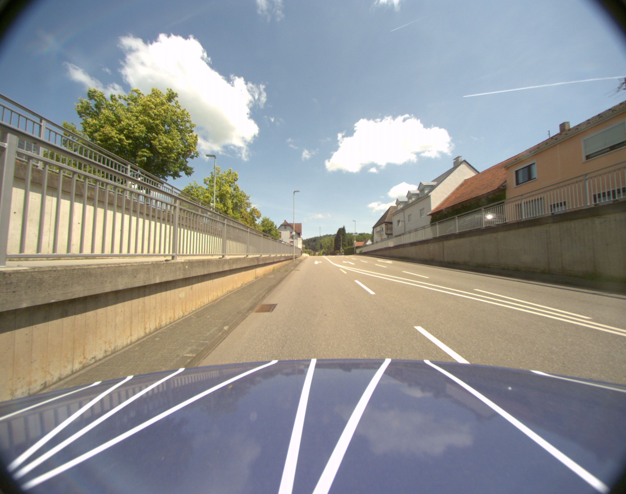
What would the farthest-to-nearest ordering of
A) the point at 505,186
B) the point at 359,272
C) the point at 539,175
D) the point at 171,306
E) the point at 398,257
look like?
the point at 398,257, the point at 505,186, the point at 539,175, the point at 359,272, the point at 171,306

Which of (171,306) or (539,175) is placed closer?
(171,306)

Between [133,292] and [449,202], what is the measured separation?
32.6 meters

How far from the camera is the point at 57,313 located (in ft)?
7.34

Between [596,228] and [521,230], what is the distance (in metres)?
2.74

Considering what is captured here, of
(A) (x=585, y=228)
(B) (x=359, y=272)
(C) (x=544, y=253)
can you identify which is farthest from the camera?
(B) (x=359, y=272)

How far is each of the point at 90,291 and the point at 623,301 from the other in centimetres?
1159

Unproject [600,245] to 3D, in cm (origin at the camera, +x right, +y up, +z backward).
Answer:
(988, 15, -760)

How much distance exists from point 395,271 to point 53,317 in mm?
14277

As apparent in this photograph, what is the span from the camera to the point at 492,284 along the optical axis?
8929mm

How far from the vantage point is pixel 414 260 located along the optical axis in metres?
21.5

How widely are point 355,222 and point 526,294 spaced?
4693cm

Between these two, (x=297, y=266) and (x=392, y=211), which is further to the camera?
(x=392, y=211)

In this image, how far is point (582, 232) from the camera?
8.11 metres

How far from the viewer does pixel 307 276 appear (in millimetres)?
13053

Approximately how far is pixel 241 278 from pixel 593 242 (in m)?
12.6

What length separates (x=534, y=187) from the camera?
55.6 feet

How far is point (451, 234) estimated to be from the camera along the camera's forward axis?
52.5 feet

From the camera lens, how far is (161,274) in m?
3.78

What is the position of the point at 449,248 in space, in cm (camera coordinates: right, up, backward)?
(993, 8, -1617)

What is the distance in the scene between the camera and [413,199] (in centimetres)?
3624

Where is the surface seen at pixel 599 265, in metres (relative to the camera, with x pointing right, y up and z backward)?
(9.88, -0.57, -7.60)

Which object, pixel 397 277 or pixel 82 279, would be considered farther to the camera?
pixel 397 277
